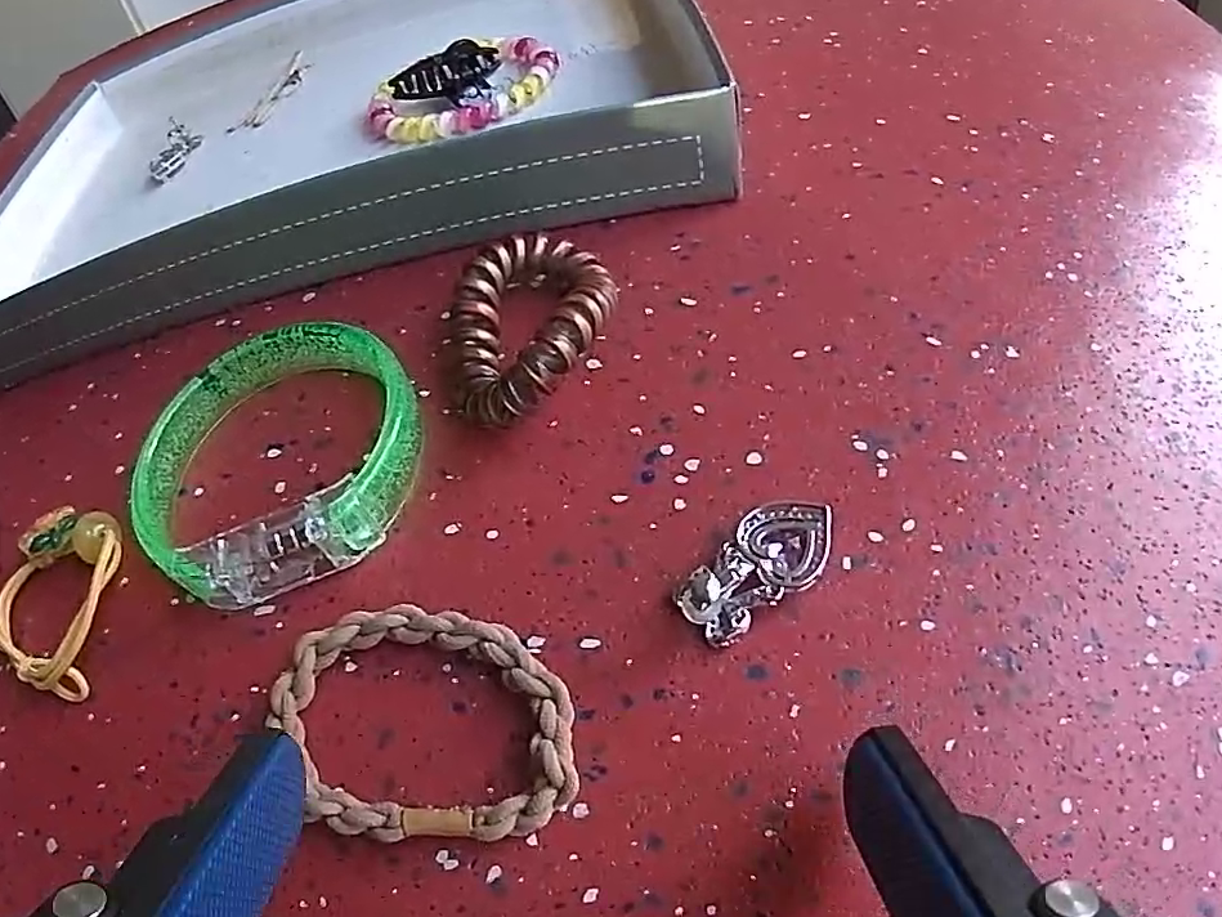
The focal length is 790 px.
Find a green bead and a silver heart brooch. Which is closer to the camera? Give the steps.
Green bead: at (58, 595), depth ≈ 17.9 cm
Silver heart brooch: at (760, 573), depth ≈ 14.3 cm
Comparison: 14.3 < 17.9
Answer: silver heart brooch
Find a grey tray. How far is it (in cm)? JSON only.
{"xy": [334, 231], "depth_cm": 20.5}
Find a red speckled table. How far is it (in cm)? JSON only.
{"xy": [1041, 321], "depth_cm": 16.8}
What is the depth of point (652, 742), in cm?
13.6
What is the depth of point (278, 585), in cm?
16.3
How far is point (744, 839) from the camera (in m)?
0.12
